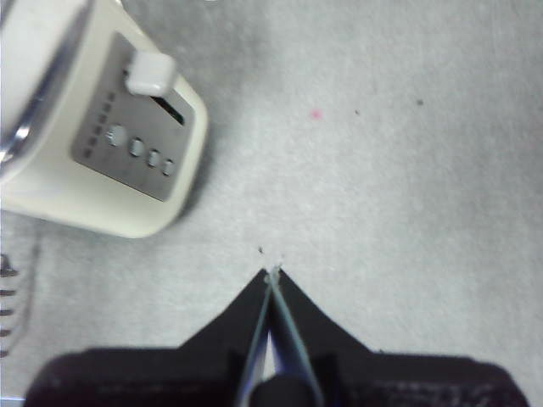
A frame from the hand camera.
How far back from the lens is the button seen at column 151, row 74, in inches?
9.0
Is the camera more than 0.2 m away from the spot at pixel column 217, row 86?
Yep.
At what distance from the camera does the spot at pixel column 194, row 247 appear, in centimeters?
34.6
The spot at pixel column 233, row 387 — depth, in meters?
0.064
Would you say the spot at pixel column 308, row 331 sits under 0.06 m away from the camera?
Nope.
